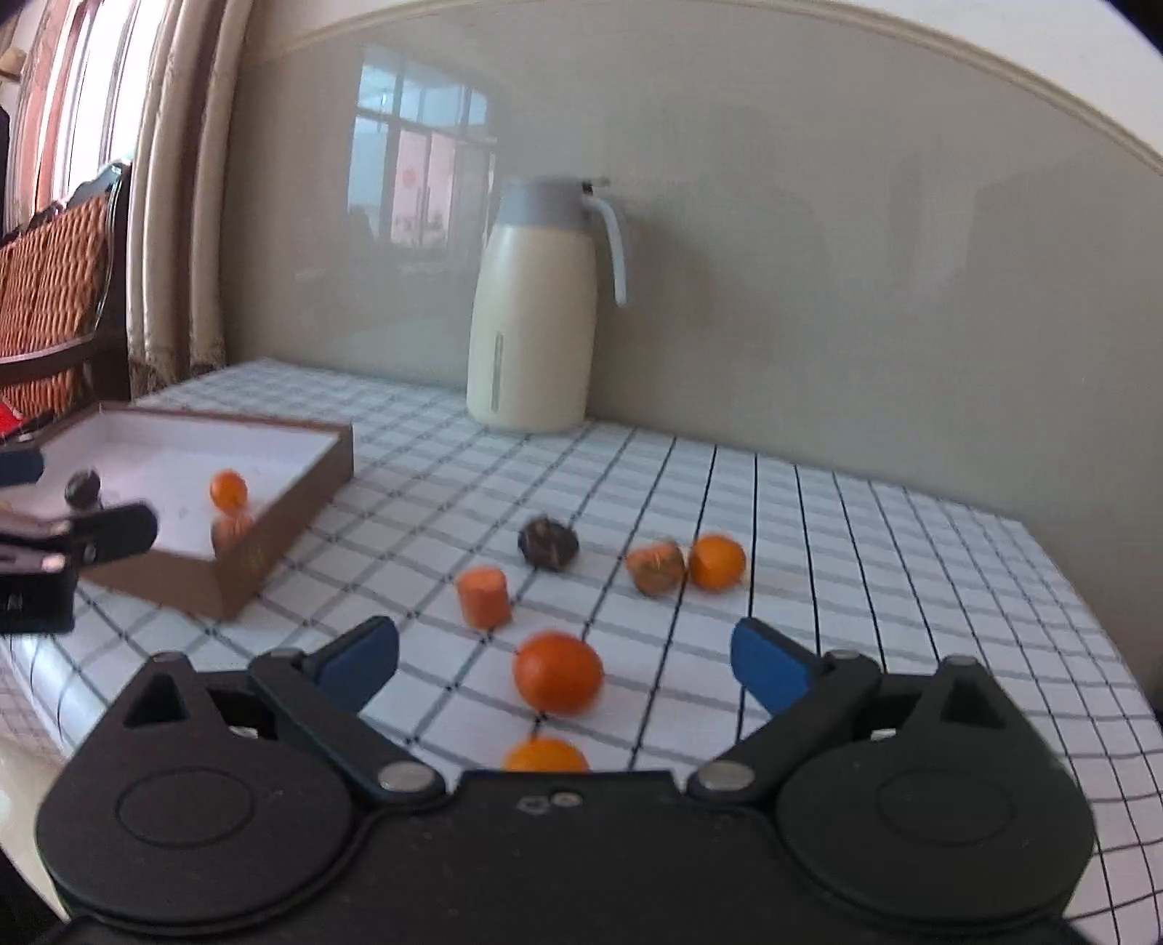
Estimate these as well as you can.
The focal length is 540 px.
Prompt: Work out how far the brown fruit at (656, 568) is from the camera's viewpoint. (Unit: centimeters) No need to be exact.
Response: 33

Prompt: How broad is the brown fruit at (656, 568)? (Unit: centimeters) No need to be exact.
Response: 4

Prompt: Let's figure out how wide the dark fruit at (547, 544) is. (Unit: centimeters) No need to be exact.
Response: 4

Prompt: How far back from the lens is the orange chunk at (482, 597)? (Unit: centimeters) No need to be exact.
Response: 29

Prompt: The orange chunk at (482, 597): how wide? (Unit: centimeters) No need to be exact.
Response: 3

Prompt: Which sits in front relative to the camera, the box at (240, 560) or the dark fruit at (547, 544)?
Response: box

